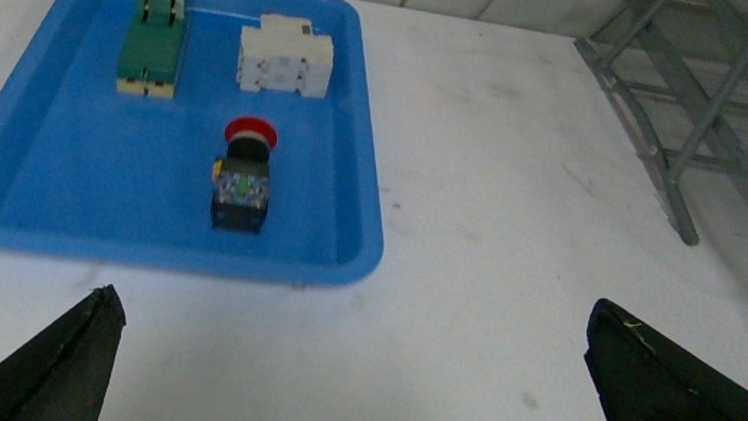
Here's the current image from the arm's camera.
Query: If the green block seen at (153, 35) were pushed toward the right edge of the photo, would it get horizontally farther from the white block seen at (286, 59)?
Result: no
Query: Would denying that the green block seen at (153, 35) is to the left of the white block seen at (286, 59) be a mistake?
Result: yes
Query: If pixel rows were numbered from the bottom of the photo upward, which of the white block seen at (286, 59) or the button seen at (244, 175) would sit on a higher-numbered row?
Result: the white block
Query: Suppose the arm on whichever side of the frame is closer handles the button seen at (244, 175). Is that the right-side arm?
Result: no
